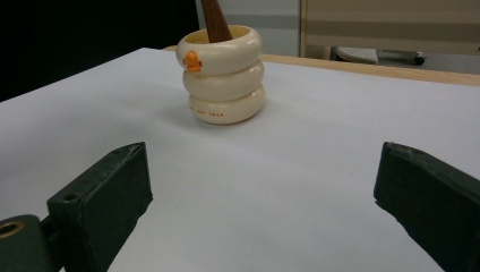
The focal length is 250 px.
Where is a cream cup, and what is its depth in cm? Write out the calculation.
Location: (230, 111)
Opposite edges: (193, 112), (264, 101)
Size in pixels = sqrt((264 - 193)**2 + (112 - 101)**2) = 72 px
Real size ~ 9.2 cm
Distance from the camera = focal length * real size / size in pixels = 250 * 9.2 / 72 = 31.9 cm
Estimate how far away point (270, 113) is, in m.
0.322
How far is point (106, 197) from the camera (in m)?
0.067
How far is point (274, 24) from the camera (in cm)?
148.1
